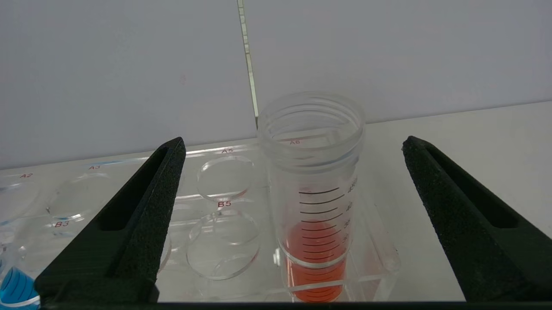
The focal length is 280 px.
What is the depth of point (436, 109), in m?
0.29
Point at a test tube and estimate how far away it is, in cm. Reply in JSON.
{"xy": [311, 122], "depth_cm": 27.4}
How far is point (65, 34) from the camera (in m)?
0.21
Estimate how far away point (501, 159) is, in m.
0.24
